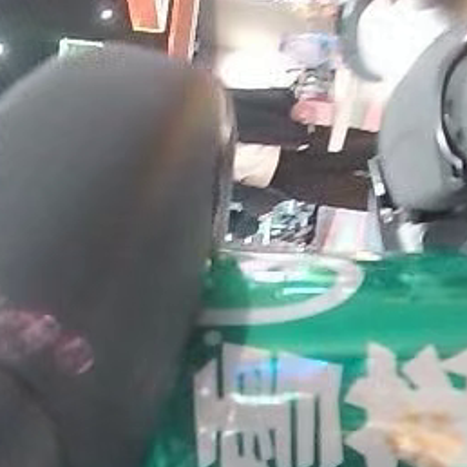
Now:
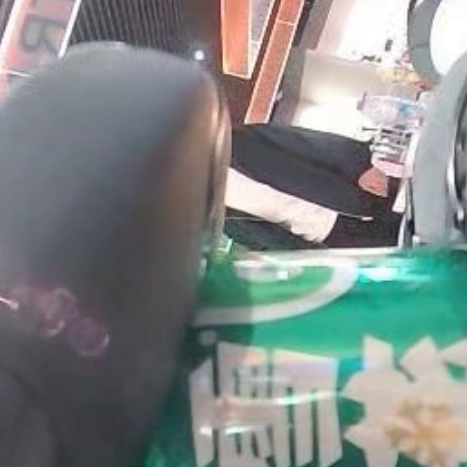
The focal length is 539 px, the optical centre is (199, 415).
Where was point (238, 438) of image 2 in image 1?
moved
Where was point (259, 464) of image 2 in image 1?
moved
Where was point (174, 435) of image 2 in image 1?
moved
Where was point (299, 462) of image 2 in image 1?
moved
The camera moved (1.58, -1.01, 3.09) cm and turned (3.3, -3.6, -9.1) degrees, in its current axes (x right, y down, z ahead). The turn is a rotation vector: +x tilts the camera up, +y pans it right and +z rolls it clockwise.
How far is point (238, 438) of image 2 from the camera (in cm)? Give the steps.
Same point in image 1: it moved, so can't triangulate
Estimated depth ~ 6.7 cm
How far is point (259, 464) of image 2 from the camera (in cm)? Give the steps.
Same point in image 1: it moved, so can't triangulate
Estimated depth ~ 6.7 cm
